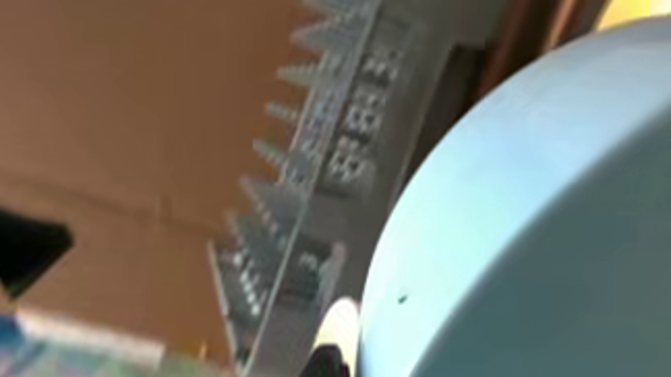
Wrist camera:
> Which sits closer to the camera, the spot at <96, 369> or the spot at <274, 295>, in this frame?
Options: the spot at <274, 295> | the spot at <96, 369>
the spot at <274, 295>
> Of the two, the spot at <199, 230> and the spot at <553, 106>, which is closest to the camera?
Options: the spot at <199, 230> | the spot at <553, 106>
the spot at <553, 106>
> Work out how far the spot at <166, 114> is from the camera's viewpoint.
Options: 4932 millimeters | 1025 millimeters | 2248 millimeters
1025 millimeters
> How far back from the lens is the spot at <193, 195>?
Options: 521 millimeters | 257 millimeters | 127 millimeters | 1056 millimeters
1056 millimeters
> What's the 3D distance the spot at <274, 295> to the spot at <143, 355>?
Options: 180 millimeters | 425 millimeters | 653 millimeters | 276 millimeters
653 millimeters
